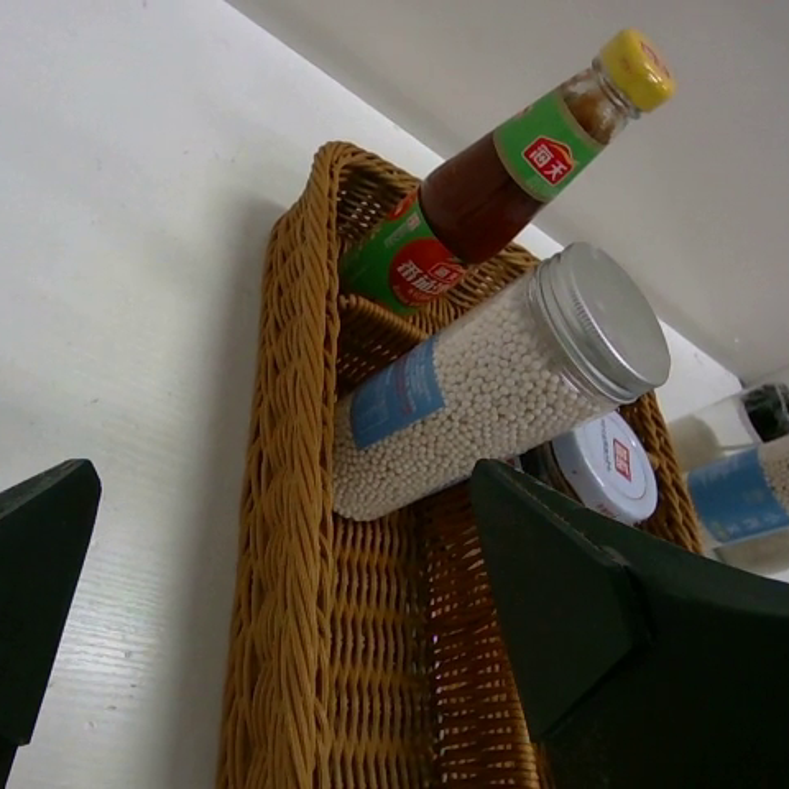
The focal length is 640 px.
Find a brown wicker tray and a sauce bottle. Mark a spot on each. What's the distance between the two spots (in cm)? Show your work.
Brown wicker tray: pixel (370, 681), depth ≈ 27.3 cm
Sauce bottle: pixel (484, 193), depth ≈ 29.2 cm
Offset across the image ≈ 22.2 cm
Depth offset = 29.2 − 27.3 = 1.9 cm
Distance = √(offset across the image² + depth offset²) = √(22.2² + 1.9²) = 22.3 cm
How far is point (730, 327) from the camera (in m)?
0.767
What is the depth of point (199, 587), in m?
0.256
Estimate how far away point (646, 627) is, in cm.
7.3
